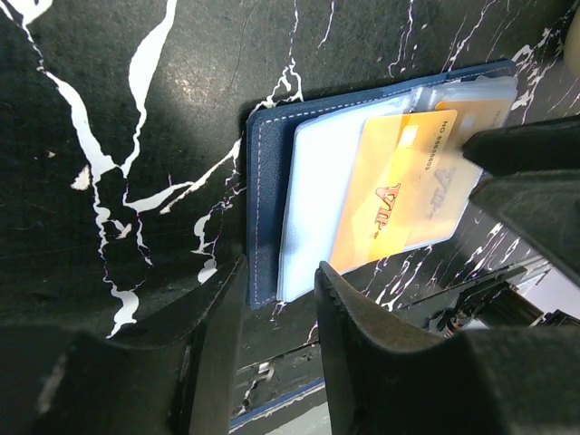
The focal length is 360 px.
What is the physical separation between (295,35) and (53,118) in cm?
7.2

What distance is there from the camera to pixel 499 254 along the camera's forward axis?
0.414 m

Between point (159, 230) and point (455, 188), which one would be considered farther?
point (455, 188)

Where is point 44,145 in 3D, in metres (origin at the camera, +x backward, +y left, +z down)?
(-0.089, 0.060, -0.019)

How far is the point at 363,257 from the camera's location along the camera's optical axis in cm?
19.0

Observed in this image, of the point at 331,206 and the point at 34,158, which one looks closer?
the point at 34,158

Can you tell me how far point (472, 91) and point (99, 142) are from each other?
156mm

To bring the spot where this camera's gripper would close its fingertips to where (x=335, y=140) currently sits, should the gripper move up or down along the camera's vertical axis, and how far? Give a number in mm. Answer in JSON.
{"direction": "up", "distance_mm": 48}

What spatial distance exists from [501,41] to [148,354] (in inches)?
8.01

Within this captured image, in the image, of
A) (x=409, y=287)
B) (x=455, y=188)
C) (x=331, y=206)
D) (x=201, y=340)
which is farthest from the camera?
(x=409, y=287)

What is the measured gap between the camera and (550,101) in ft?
0.792

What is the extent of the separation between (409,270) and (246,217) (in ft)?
0.607

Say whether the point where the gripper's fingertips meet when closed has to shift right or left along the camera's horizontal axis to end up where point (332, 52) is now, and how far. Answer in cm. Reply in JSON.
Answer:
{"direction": "right", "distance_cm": 1.8}

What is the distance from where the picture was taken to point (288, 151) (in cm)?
12.8

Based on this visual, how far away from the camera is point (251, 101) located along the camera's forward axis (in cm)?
11.4

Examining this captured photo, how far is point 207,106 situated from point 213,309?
59 millimetres

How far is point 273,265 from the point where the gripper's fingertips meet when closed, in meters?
0.015

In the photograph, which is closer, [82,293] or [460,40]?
[82,293]

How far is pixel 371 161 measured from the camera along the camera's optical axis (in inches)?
5.84

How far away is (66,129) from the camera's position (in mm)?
89

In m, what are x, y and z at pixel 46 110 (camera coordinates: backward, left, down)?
(-0.085, 0.057, -0.026)

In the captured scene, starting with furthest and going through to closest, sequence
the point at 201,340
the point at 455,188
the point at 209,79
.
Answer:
the point at 455,188
the point at 209,79
the point at 201,340

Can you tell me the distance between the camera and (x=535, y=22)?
17.6 centimetres

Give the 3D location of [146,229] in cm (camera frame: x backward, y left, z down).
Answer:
(-12.1, 4.7, 0.3)

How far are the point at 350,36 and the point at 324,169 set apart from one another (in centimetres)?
4.7

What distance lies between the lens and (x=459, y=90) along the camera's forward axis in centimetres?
15.7

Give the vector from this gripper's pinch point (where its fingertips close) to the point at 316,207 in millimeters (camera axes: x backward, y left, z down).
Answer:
(3, -15, -24)
